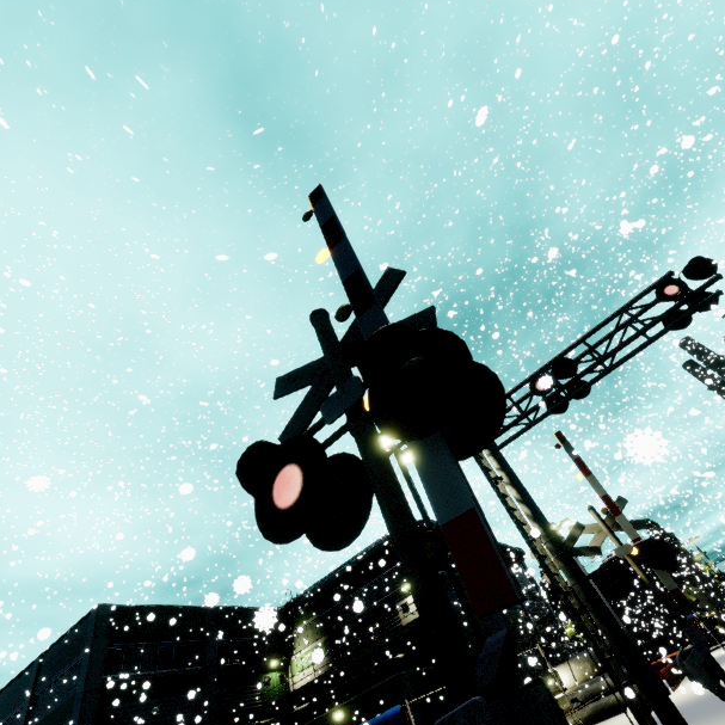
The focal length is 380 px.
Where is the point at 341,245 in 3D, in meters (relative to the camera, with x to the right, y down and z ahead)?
(-0.24, -1.29, 4.24)

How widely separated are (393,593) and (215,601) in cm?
2906

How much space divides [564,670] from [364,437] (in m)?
41.3

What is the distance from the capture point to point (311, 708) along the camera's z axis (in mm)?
27057

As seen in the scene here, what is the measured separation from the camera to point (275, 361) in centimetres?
584

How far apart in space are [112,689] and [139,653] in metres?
2.35

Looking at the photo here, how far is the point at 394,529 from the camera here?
223cm

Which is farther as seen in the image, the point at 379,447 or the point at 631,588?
the point at 631,588

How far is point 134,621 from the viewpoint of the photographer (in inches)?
1038

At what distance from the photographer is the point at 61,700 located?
23.5m

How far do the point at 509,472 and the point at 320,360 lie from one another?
978 centimetres

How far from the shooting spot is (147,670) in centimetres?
2517

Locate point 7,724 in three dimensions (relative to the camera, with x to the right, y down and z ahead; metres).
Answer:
(-25.41, 25.93, 26.84)

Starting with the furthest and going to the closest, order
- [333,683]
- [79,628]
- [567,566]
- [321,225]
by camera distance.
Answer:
1. [333,683]
2. [79,628]
3. [567,566]
4. [321,225]

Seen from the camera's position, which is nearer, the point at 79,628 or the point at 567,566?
the point at 567,566

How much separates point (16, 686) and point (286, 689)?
20.2 m

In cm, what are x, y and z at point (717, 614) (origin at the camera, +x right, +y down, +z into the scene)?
(4542, 3233, 4849)

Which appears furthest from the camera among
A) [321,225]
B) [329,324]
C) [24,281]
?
[24,281]

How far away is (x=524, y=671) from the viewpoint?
2879cm

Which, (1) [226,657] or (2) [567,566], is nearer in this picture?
(2) [567,566]

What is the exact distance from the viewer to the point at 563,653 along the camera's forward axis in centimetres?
3712

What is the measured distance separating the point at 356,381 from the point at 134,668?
109 feet

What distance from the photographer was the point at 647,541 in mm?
9886
